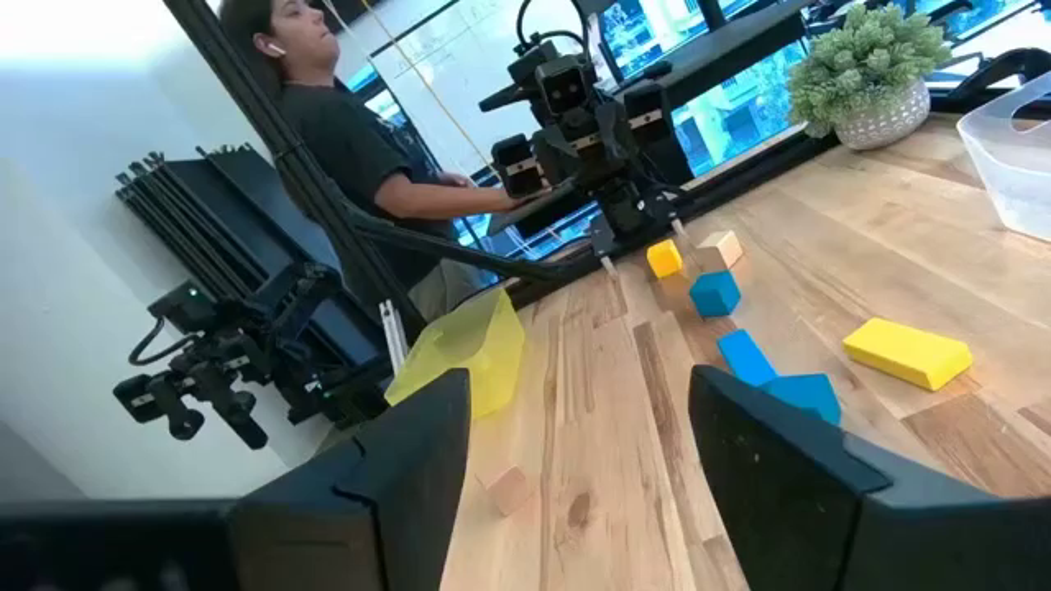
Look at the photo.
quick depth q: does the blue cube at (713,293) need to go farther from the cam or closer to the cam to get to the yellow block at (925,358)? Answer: Closer.
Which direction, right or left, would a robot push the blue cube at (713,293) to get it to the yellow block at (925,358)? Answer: Right.
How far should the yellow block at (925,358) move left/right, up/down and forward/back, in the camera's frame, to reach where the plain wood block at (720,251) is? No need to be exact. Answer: Left: 3 cm, up: 8 cm and forward: 25 cm.
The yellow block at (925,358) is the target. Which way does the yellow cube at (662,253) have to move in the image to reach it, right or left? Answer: Right.
